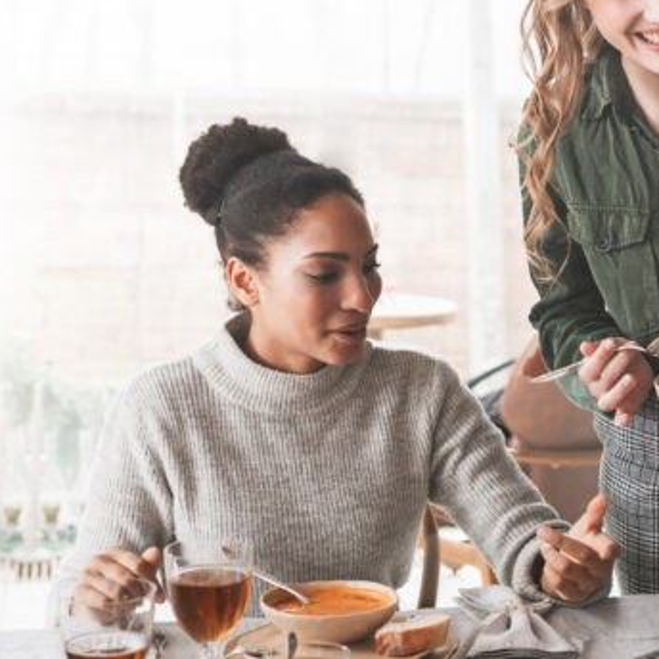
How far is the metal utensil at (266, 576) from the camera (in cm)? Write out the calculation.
Edge pixels: (221, 547), (311, 604)
Actual size ≈ 12.2 cm
Size in the image = √((311 − 221)² + (604 − 547)²) = 107 px
Focal length ≈ 1340 px
Distance from the camera = focal length × actual size / size in the image = 1340 × 12.2 / 107 = 152.8 cm
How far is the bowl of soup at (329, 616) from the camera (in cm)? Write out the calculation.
Edge pixels: (261, 609), (397, 609)
Actual size ≈ 15.3 cm
Size in the image = 397 − 261 = 136 px
Distance from the camera = focal length × actual size / size in the image = 1340 × 15.3 / 136 = 150.8 cm
